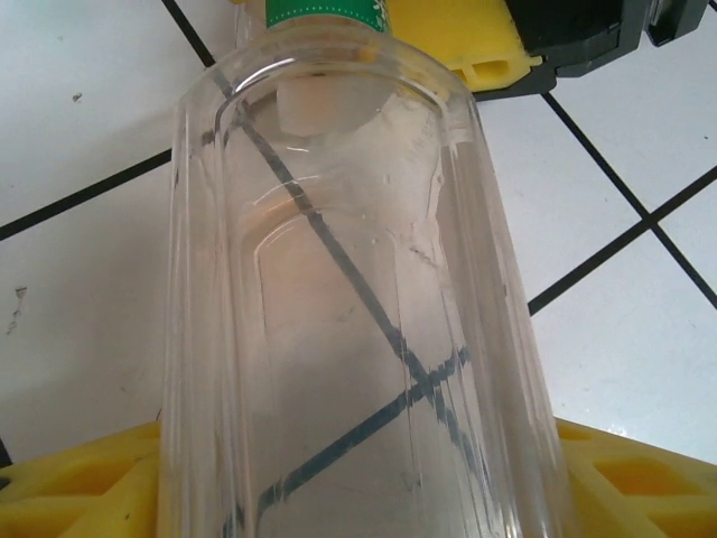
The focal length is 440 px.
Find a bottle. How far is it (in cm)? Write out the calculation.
Position in the image: (354, 389)
Edge pixels: (170, 269), (515, 269)
Size in pixels = 515 − 170 = 345 px
Actual size ≈ 10.2 cm
Distance from the camera = focal length × actual size ÷ size in pixels = 440 × 10.2 ÷ 345 = 13.0 cm
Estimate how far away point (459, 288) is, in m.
0.134
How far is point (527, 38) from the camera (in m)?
0.116
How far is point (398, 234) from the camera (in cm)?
13.9
